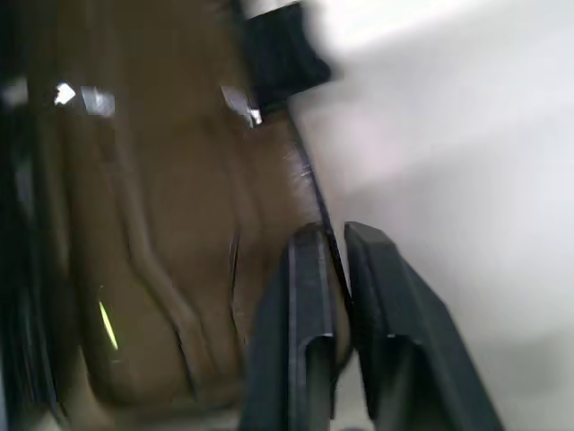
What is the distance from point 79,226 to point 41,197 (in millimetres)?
14

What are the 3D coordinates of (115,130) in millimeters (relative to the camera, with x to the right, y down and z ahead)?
(-52, -26, 108)

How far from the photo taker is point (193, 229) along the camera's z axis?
102 millimetres

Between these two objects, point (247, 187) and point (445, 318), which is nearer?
point (445, 318)

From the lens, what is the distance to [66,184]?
0.104 metres

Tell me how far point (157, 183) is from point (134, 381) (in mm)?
55

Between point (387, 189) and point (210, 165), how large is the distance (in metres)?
0.057

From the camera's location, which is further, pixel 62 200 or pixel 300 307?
pixel 62 200

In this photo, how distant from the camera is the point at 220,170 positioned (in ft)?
0.344

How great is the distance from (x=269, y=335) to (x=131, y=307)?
2.16 inches

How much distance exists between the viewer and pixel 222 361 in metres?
0.091

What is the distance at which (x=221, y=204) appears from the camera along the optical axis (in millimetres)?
103

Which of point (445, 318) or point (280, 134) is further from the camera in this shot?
point (280, 134)

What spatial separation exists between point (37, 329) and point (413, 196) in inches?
4.64

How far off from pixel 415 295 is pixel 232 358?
5.0 cm

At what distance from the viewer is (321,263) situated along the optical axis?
0.246ft

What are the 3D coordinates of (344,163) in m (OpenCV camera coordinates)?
(0.019, -0.016, 0.112)

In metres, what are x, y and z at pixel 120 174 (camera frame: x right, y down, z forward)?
(-0.050, -0.012, 0.106)

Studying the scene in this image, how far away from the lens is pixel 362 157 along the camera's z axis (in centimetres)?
11.6

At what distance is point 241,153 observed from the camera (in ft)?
0.343

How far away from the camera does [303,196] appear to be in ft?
0.336
